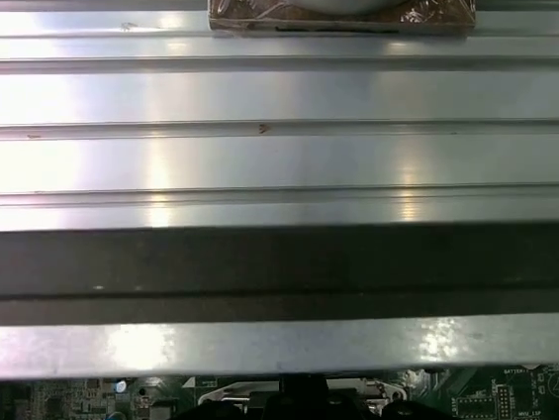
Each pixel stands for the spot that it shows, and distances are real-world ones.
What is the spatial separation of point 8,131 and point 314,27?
0.190 metres

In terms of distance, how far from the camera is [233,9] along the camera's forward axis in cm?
23.1

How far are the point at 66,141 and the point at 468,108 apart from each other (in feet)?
0.794

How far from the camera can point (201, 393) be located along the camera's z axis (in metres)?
0.189

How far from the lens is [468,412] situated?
0.632ft

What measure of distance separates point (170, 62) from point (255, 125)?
6.3 centimetres

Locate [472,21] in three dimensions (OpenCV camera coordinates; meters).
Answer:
(0.114, -0.112, 0.235)

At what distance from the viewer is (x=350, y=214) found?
0.235 metres

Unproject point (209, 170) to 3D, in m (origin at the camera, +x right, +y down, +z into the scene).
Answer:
(-0.042, -0.023, 0.234)

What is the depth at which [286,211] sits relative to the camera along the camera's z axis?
0.768 ft

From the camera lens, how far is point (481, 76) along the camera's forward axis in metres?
0.243

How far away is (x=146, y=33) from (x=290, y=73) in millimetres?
90

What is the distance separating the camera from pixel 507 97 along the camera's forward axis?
24.2 centimetres

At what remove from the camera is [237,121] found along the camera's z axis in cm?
23.7

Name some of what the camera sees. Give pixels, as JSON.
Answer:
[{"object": "case wall", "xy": [279, 268]}]
